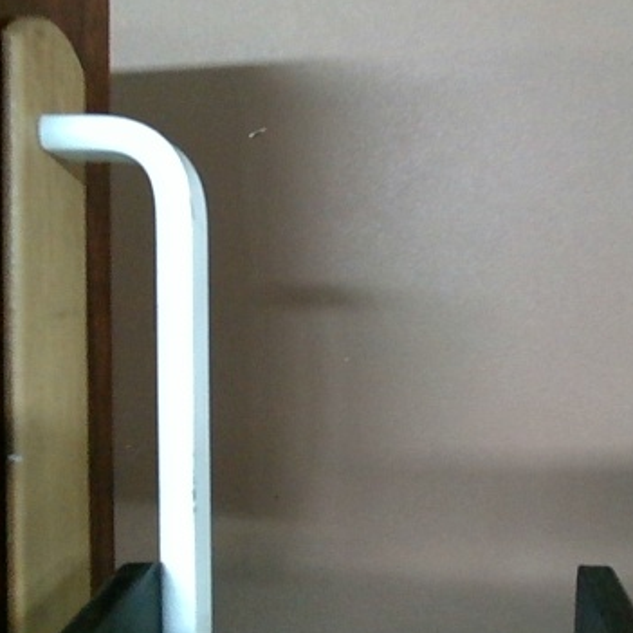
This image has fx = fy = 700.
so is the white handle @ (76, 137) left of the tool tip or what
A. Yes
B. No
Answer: A. Yes
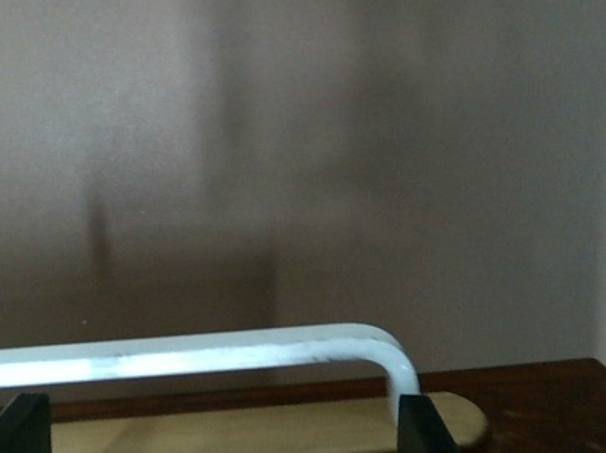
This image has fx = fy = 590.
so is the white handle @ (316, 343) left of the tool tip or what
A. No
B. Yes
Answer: A. No
